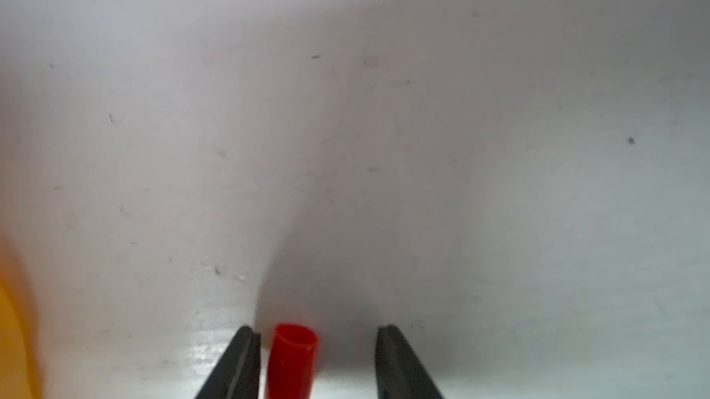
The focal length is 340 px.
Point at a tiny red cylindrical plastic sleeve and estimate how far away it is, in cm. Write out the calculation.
Pixel: (290, 370)
Opposite edges: (267, 370), (313, 377)
Apparent span = sqrt((313 - 267)**2 + (377 - 370)**2) = 47 px
True span ~ 1.3 cm
Distance from the camera = focal length * true span / apparent span = 340 * 1.3 / 47 = 9.4 cm
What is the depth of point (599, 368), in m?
0.10
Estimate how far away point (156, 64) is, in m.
0.09
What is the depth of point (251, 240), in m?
0.10
